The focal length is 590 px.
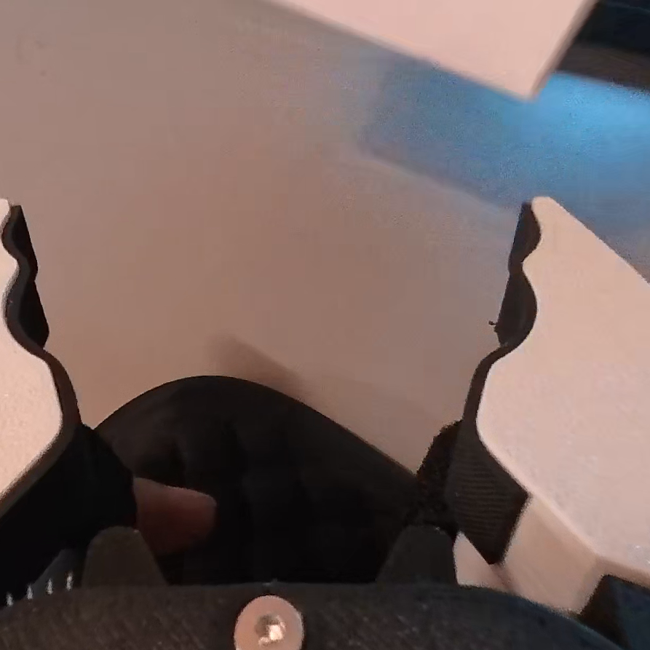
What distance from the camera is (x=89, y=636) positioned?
2.07 inches

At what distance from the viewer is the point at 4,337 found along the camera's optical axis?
8.2 centimetres

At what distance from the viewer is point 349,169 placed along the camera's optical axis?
0.24 meters

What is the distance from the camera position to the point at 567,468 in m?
0.07

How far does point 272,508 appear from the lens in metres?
0.16

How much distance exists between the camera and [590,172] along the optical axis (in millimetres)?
261

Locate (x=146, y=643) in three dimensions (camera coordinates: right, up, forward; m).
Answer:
(-0.015, -0.026, 0.053)

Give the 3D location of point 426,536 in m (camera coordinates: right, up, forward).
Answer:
(0.010, -0.020, 0.065)

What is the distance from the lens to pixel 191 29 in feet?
0.92

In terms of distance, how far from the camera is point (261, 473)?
0.530 ft

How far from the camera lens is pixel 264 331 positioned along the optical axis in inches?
8.00
